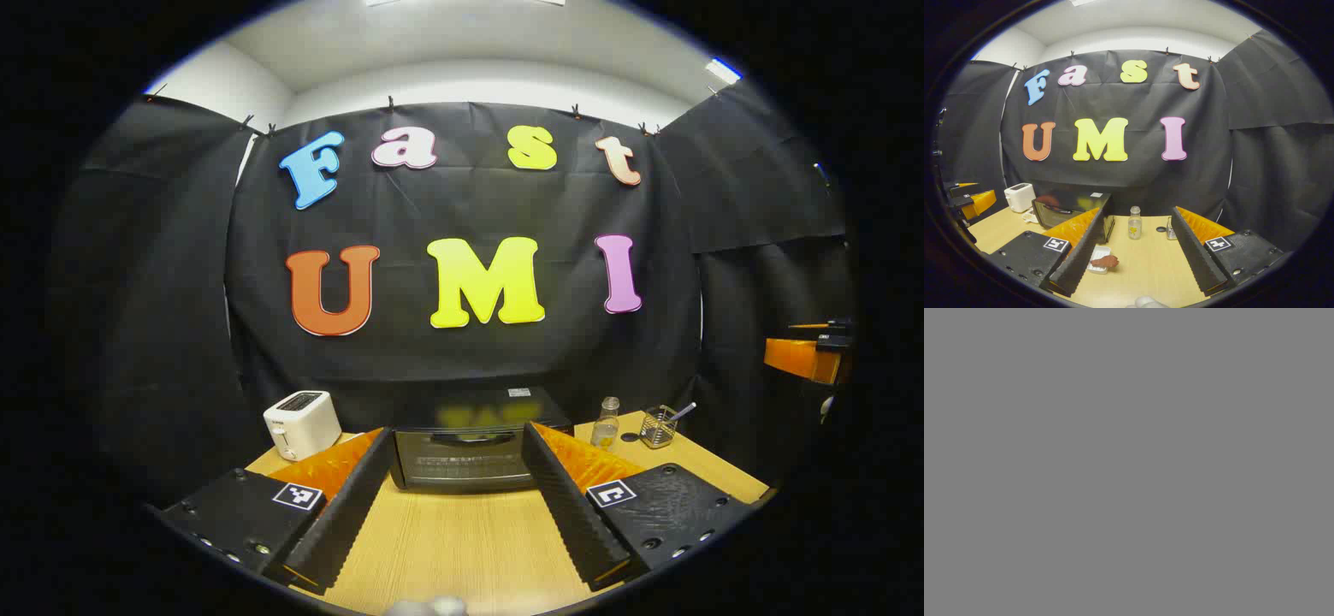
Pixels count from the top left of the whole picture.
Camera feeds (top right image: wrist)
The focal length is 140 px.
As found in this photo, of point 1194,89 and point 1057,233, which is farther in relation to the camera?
point 1194,89

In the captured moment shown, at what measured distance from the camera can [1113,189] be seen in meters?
0.80

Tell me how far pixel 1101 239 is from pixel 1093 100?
858mm

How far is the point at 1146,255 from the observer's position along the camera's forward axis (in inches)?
14.45

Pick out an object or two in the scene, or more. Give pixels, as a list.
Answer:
- small white tray (1098, 259)

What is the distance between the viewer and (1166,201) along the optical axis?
0.79 metres

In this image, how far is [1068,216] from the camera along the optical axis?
0.44 metres

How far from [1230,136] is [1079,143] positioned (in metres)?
0.99

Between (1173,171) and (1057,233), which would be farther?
(1173,171)

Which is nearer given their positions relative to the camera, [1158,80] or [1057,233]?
[1057,233]

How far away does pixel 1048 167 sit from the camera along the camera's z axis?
79.3 centimetres

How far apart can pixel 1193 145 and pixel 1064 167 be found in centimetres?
81.0

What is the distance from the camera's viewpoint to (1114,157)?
0.81 meters

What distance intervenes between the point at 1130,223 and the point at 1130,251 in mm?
140

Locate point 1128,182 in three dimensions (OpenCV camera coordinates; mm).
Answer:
(-7, 191, 798)

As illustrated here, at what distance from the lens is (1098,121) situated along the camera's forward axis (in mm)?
810

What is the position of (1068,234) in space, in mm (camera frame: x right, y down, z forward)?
(-48, 71, 83)

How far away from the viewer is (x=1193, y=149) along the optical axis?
767 mm
